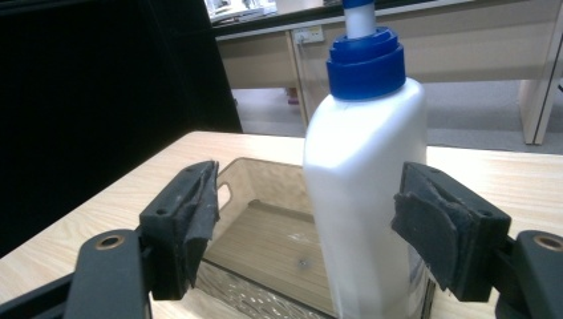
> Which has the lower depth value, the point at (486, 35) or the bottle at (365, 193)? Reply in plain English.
The bottle at (365, 193), by the look of it.
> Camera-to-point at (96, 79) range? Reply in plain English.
Around 4.0 feet.
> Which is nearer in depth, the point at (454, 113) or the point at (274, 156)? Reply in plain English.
I'd say the point at (274, 156).
